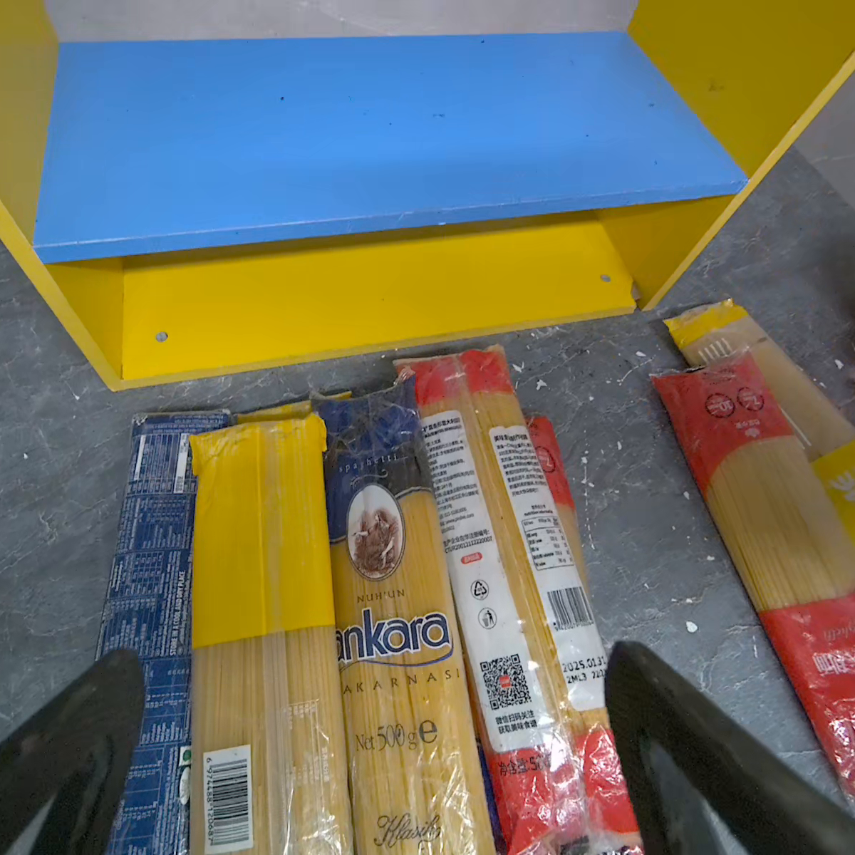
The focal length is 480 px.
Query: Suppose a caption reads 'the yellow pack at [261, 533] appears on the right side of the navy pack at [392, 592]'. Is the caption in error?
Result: Yes
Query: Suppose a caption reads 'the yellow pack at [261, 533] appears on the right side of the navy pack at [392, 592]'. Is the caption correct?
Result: No
